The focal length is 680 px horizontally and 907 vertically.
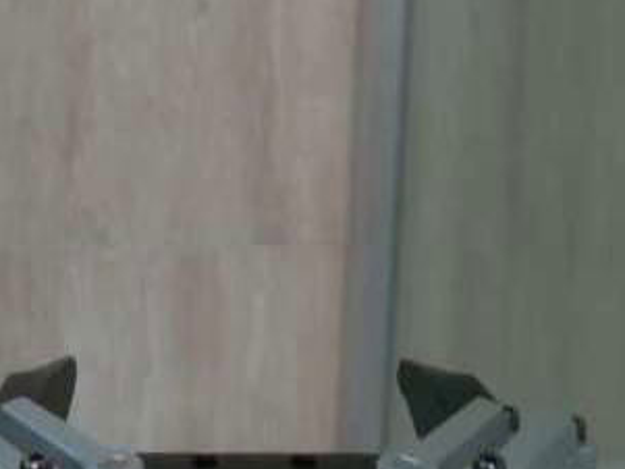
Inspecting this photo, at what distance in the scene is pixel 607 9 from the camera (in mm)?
375

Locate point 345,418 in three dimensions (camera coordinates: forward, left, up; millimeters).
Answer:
(617, -27, -121)

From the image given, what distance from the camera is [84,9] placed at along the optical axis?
1.722 ft

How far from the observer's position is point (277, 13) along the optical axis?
57.9 cm

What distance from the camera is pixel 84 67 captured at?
1.743 ft

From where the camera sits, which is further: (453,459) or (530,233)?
(530,233)

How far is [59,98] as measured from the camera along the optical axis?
0.528 meters

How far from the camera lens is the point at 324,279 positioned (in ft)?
2.046

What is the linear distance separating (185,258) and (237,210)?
5.5cm

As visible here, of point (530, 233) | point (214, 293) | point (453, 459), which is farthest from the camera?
point (214, 293)

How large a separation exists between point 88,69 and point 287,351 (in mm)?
259

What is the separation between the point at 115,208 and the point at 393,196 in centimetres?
23.7

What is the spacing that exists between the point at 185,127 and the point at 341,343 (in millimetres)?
204

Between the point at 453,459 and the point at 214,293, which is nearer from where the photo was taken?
the point at 453,459

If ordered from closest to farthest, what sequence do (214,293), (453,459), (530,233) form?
1. (453,459)
2. (530,233)
3. (214,293)

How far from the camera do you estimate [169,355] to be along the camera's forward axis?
588mm

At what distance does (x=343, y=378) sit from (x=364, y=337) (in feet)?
0.129

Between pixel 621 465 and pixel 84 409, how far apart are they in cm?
40.4

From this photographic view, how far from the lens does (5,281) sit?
1.752 feet

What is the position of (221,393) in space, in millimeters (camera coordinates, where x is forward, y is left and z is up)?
(608, 83, -106)

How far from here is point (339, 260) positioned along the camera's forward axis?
2.036 feet

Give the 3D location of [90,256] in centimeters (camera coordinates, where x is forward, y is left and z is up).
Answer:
(55.4, 18.9, -1.5)
